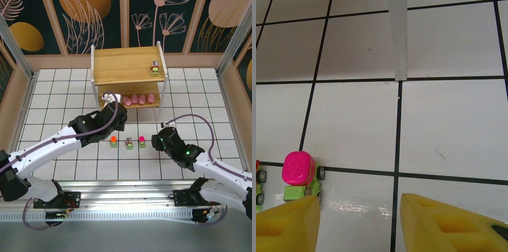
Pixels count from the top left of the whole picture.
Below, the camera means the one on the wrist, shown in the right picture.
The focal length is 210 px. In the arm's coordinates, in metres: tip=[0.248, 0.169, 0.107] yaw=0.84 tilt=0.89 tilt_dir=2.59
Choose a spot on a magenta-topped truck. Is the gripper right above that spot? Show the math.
Magenta-topped truck: pixel (298, 174)
Where the gripper would land: (384, 211)
Error right in the picture ≈ -0.066 m
Error up in the picture ≈ 0.030 m
Picture right, in the arm's axes = (cos(yaw), sin(yaw)) = (cos(0.84), sin(0.84)) = (0.667, 0.745)
Picture up, in the arm's axes = (-sin(yaw), cos(yaw)) = (-0.745, 0.667)
Move = error right * picture right + error up * picture up = -0.066 * (0.667, 0.745) + 0.030 * (-0.745, 0.667) = (-0.066, -0.029) m
New position = tip + move = (0.248, 0.169) + (-0.066, -0.029) = (0.182, 0.140) m
Distance to move = sqrt((-0.066)^2 + (-0.029)^2) = 0.072 m
Lined up (within 0.02 m)? 0.072 >= 0.02, so no
